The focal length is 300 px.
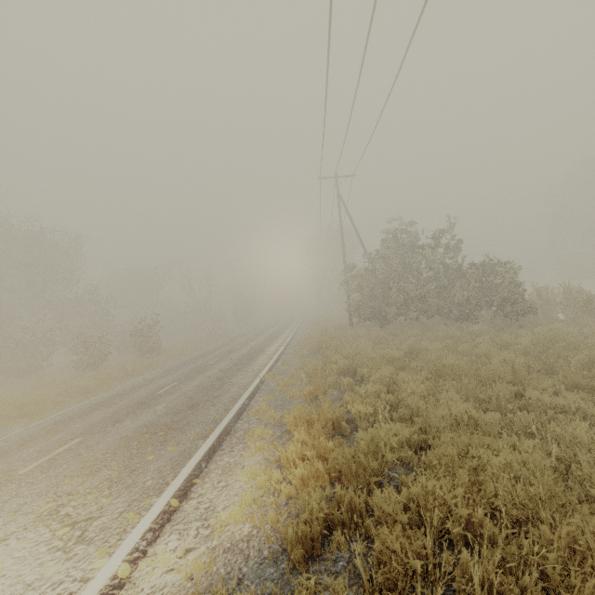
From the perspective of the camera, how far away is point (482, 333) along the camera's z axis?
42.4ft

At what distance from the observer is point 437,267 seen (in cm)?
1518

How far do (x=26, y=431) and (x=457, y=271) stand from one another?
1879 centimetres

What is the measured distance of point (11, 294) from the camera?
27.2 m

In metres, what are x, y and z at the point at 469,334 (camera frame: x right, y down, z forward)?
(7.04, 1.50, 12.14)

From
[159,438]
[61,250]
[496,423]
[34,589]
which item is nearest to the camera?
[34,589]

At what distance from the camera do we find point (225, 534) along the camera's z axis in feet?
12.4

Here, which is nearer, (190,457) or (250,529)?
(250,529)

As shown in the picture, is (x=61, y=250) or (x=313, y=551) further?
(x=61, y=250)

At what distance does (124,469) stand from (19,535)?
1.58 meters

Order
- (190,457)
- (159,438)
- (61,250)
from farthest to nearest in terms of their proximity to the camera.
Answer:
1. (61,250)
2. (159,438)
3. (190,457)

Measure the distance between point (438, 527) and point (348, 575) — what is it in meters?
1.12

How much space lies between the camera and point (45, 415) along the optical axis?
11.5 m

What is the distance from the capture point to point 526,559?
9.27ft

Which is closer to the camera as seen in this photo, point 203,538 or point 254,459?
point 203,538

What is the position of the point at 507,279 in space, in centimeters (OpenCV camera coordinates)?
(1009, -87, 1432)

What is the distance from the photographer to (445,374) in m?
8.17

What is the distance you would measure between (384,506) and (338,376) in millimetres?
7064

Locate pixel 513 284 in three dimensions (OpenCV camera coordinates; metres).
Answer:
(10.14, -0.63, 13.95)

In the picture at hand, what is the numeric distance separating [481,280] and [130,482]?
53.4 feet

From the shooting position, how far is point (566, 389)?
19.8 ft

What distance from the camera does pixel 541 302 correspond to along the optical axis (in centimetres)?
1432
